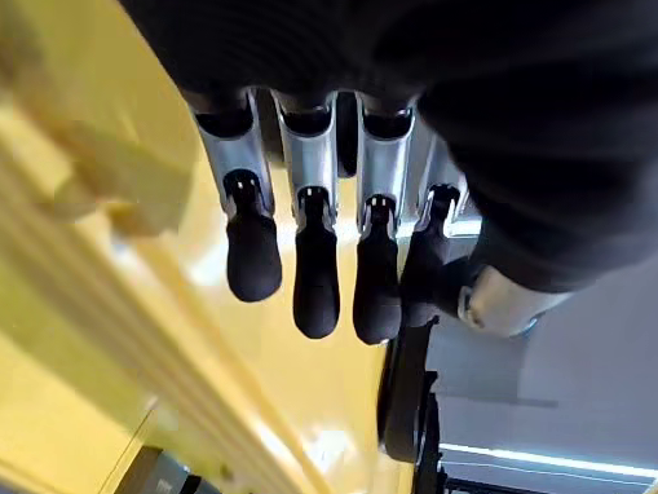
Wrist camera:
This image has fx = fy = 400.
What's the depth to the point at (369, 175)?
approximately 12.8cm
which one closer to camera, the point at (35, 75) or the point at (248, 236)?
the point at (248, 236)
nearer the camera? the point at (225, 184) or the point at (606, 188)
the point at (606, 188)
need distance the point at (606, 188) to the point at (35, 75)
approximately 20.6cm
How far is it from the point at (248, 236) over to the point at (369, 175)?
approximately 4.2cm
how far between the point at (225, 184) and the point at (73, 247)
approximately 11.1cm
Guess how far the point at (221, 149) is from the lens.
approximately 12.0cm
